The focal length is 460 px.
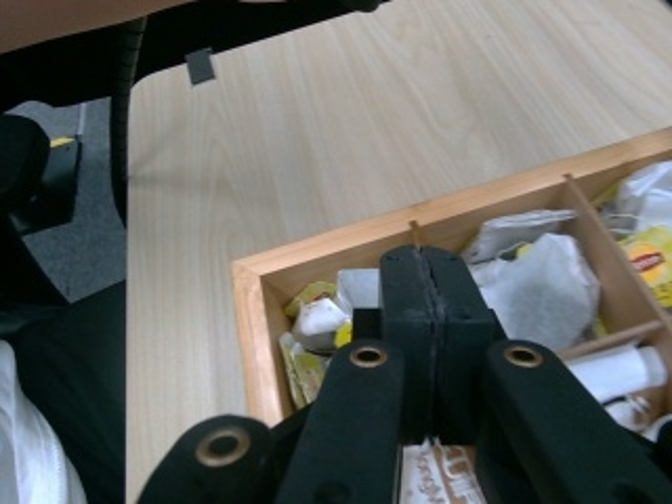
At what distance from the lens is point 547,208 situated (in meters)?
0.193

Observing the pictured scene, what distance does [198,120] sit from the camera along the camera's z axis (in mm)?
371

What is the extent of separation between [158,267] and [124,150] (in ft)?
0.336

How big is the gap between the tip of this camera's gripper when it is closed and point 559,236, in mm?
100

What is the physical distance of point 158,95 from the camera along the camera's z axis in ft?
1.308

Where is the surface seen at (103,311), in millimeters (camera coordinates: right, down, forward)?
(-173, 45, 358)

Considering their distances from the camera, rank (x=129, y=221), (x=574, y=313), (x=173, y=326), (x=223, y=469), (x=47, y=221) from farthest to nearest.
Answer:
(x=47, y=221) > (x=129, y=221) > (x=173, y=326) > (x=574, y=313) > (x=223, y=469)

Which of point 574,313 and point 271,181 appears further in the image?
point 271,181

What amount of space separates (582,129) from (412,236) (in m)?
0.182

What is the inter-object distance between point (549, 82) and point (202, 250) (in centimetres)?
27.1

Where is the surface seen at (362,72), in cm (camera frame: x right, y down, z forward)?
(2.2, -14.4, 36.4)

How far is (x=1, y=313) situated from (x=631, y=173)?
1.376 ft

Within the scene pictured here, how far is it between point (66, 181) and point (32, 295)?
0.976m

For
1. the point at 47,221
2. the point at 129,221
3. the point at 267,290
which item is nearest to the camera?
the point at 267,290

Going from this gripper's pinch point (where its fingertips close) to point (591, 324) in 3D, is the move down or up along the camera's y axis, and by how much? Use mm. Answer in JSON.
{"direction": "down", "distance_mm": 23}

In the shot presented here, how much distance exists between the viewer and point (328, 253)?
19.2cm

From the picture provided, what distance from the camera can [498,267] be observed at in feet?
0.556

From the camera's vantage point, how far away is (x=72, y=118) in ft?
4.759

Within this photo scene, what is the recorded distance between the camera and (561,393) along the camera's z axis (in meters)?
0.060

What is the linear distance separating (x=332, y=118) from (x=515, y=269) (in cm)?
21.8

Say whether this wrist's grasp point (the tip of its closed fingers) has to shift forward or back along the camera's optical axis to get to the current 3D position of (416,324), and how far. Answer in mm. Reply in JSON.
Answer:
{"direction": "back", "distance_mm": 31}

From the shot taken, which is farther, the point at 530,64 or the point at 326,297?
the point at 530,64

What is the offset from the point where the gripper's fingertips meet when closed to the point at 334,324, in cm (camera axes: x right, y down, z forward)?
(-1.9, 2.5, 8.5)

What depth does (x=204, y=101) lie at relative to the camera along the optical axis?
38.3 centimetres

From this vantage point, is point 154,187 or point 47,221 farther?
point 47,221

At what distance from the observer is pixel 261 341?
177mm

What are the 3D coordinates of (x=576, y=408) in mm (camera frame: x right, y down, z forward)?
(31, 20, 57)
